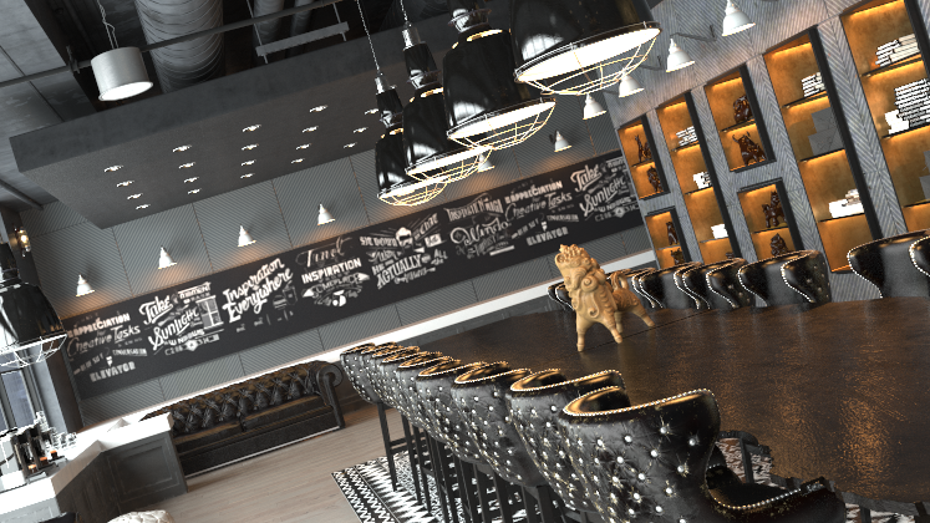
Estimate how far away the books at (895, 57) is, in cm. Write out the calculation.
Endpoints: (875, 54), (920, 54)
Physical size ~ 29.4 cm
Size in pixels = 920 - 875 = 45 px
Focal length ~ 1100 px
Distance = focal length * physical size / size in pixels = 1100 * 29.4 / 45 = 718.7 cm
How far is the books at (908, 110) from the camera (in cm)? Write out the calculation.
Endpoints: (894, 110), (926, 110)
Physical size ~ 21.5 cm
Size in pixels = 926 - 894 = 32 px
Distance = focal length * physical size / size in pixels = 1100 * 21.5 / 32 = 739.1 cm
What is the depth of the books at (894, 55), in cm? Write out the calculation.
Endpoints: (876, 61), (917, 46)
Physical size ~ 29.5 cm
Size in pixels = sqrt((917 - 876)**2 + (61 - 46)**2) = 44 px
Distance = focal length * physical size / size in pixels = 1100 * 29.5 / 44 = 737.5 cm
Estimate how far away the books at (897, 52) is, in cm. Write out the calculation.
Endpoints: (876, 57), (917, 43)
Physical size ~ 28.4 cm
Size in pixels = sqrt((917 - 876)**2 + (57 - 43)**2) = 43 px
Distance = focal length * physical size / size in pixels = 1100 * 28.4 / 43 = 726.5 cm
